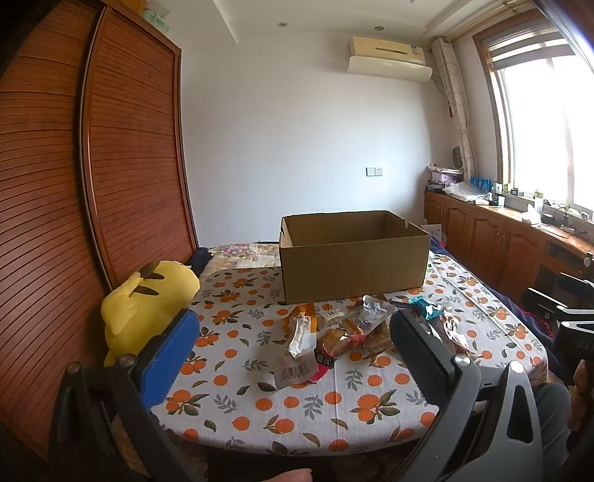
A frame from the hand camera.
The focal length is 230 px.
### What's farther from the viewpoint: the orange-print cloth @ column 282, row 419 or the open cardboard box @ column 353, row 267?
open cardboard box

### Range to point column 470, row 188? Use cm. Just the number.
153.1

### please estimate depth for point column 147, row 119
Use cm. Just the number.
76.1

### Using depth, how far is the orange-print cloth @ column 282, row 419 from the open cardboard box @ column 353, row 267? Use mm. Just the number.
289

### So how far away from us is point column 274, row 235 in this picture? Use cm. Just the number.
228.8

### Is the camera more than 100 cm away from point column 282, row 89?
yes

